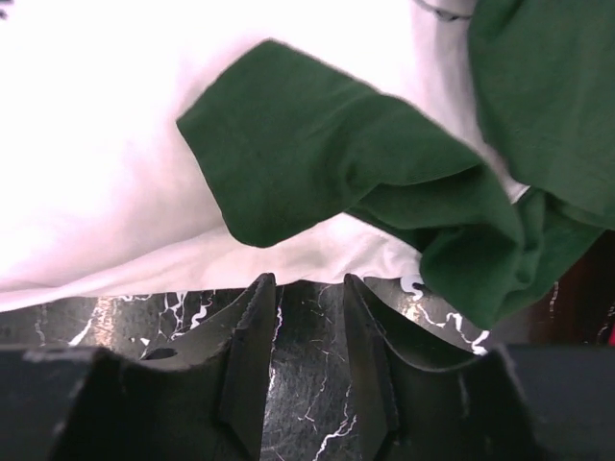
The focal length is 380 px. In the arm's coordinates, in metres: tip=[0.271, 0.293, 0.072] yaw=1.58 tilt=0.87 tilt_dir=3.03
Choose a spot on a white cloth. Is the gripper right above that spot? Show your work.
White cloth: pixel (110, 211)
Where the gripper would land: (294, 270)
Gap right in the picture ≈ -0.093 m
Gap up in the picture ≈ 0.032 m
Picture right, in the arm's axes = (cos(yaw), sin(yaw)) = (cos(1.58), sin(1.58)) = (-0.009, 1.000)
Picture up, in the arm's axes = (-sin(yaw), cos(yaw)) = (-1.000, -0.009)
Move = gap right × picture right + gap up × picture up = -0.093 × (-0.009, 1.000) + 0.032 × (-1.000, -0.009) = (-0.031, -0.093) m
New position = tip + move = (0.271, 0.293) + (-0.031, -0.093) = (0.240, 0.200) m
Length of the move = √((-0.031)² + (-0.093)²) = 0.098 m
Lined up (within 0.02 m)? 0.098 ≥ 0.02, so no
